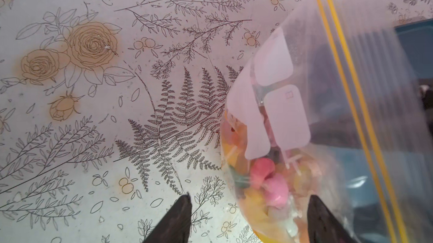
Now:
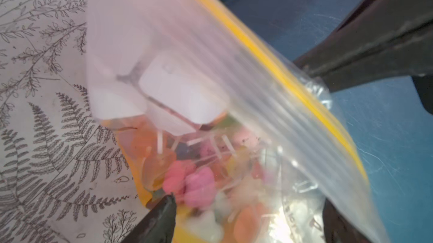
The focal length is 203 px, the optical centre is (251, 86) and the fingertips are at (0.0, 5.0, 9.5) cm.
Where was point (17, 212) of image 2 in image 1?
[156, 143]
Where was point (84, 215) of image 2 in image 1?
[194, 167]
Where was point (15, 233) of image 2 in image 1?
[151, 156]
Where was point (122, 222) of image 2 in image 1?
[215, 186]
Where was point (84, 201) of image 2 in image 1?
[196, 157]
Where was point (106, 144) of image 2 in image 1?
[221, 122]
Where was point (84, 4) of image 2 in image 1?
[239, 5]
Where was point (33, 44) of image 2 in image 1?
[198, 24]
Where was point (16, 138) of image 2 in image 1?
[170, 89]
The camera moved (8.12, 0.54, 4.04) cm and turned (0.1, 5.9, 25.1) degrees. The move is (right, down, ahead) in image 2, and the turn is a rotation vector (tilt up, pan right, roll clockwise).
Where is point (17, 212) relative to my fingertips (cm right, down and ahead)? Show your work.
Match in image 1: (156, 143)
Lens distortion: small
Without the rotation = (156, 143) rotated by (-0.1, -5.9, -25.1) degrees = (166, 187)
Parallax in x = 166 - 17 = 149 px
Pixels from centre = 166 - 251 = -85 px
Depth = (focal length * move right - pixels from centre * move ahead) / parallax = (203 * 8.12 - (-85) * 4.04) / 149 = (1648.36 - (-343.4)) / 149 = 1991.76 / 149 = 13.4 cm
Right of the camera: about -15.5 cm
Down from the camera: about 7.8 cm
From the fingertips = (right, down, depth) - fingertips = (-15.5, 7.8, 13.4) - (0.0, 5.0, 9.5) = (-15.5, 2.8, 3.9) cm
Would the fingertips close on that exact spot? no
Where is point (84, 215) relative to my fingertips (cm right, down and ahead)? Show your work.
Match in image 1: (194, 167)
Lens distortion: small
Without the rotation = (194, 167) rotated by (-0.1, -5.9, -25.1) degrees = (213, 191)
Parallax in x = 213 - 84 = 129 px
Pixels from centre = 213 - 251 = -38 px
Depth = (focal length * move right - pixels from centre * move ahead) / parallax = (203 * 8.12 - (-38) * 4.04) / 129 = (1648.36 - (-153.52)) / 129 = 1801.88 / 129 = 14.0 cm
Right of the camera: about -11.5 cm
Down from the camera: about 8.3 cm
From the fingertips = (right, down, depth) - fingertips = (-11.5, 8.3, 14.0) - (0.0, 5.0, 9.5) = (-11.5, 3.3, 4.5) cm
Would the fingertips close on that exact spot? no
